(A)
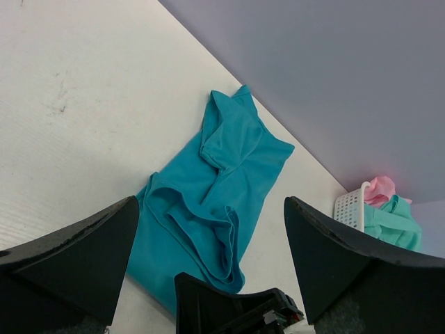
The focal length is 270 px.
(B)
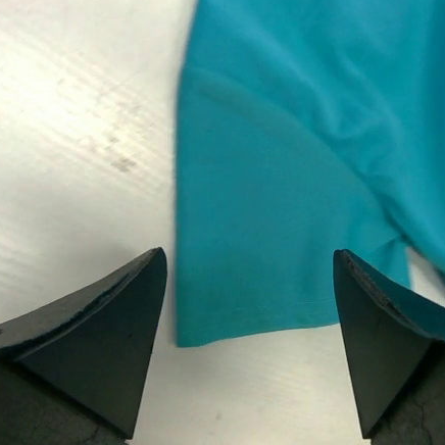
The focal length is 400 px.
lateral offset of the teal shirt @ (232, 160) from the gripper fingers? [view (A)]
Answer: Right by 0.021 m.
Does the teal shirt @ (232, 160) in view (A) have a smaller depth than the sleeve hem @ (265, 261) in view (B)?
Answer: Nope.
